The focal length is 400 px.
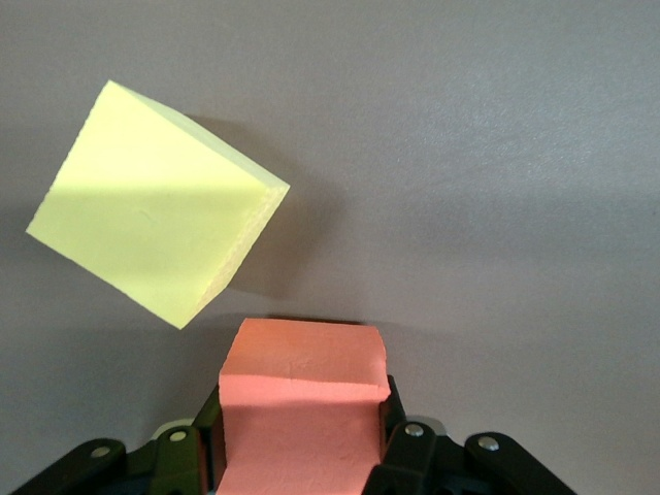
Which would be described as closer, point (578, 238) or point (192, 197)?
point (192, 197)

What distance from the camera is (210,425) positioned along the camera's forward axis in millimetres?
121

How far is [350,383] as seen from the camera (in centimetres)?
13.1

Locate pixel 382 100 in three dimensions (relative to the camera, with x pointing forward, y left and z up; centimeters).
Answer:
(18.3, -2.3, 6.8)

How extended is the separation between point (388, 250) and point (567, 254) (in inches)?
3.43

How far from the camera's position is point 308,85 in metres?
0.18

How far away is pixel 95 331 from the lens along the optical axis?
203 mm

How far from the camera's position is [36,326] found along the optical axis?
20.4 centimetres

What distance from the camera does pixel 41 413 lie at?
212 millimetres

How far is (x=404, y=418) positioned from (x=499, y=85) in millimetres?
149

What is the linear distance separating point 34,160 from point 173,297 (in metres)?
0.12

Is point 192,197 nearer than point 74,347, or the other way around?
point 192,197

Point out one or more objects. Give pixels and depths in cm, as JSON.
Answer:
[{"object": "orange block", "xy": [302, 398], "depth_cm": 13.1}]

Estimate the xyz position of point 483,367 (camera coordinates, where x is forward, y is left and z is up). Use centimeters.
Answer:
(20.2, -7.7, -6.0)

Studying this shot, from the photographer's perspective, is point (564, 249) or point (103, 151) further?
point (564, 249)

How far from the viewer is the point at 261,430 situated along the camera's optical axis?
13.3cm

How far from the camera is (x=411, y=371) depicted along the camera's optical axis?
203 millimetres

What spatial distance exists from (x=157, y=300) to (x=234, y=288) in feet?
0.20
